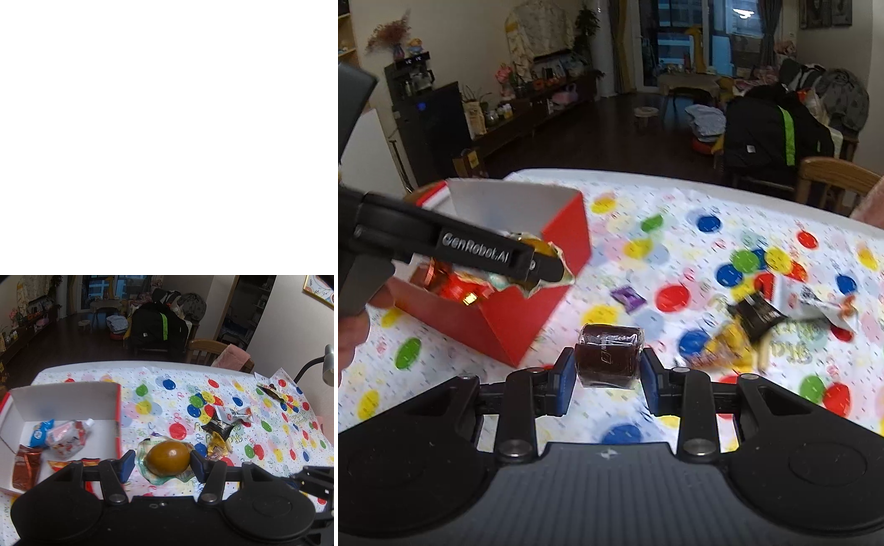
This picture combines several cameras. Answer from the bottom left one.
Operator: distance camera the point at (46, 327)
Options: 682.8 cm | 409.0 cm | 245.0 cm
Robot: 245.0 cm
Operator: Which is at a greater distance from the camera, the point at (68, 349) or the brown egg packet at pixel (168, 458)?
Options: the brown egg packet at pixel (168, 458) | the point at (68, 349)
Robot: the point at (68, 349)
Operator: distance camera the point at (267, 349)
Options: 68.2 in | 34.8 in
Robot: 34.8 in
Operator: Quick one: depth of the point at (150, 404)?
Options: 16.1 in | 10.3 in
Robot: 16.1 in
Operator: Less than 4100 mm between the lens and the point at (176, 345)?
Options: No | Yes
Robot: Yes
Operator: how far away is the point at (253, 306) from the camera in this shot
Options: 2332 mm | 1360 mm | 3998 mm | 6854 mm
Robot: 2332 mm
